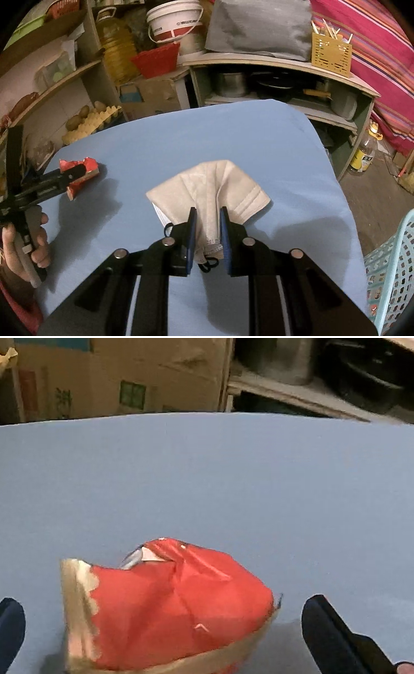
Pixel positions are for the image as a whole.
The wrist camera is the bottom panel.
Input: Is the crumpled red wrapper at [163, 630] nearer to the point the photo was taken from than the blue counter at [218, 486]? Answer yes or no.
Output: Yes
Input: Order the point at [368, 542] and the point at [113, 365] by distance to the camera: which is closest?
Output: The point at [368, 542]
Input: Not the pixel distance, the real one: how far is the crumpled red wrapper at [163, 630] from the blue counter at [218, 486] (metres)?
Output: 0.123 meters
Input: What is the depth value of the point at [356, 407] (metres)?
Output: 0.674 meters
Input: Report the depth value at the point at [80, 461]. Measure in metres.
Output: 0.208 meters
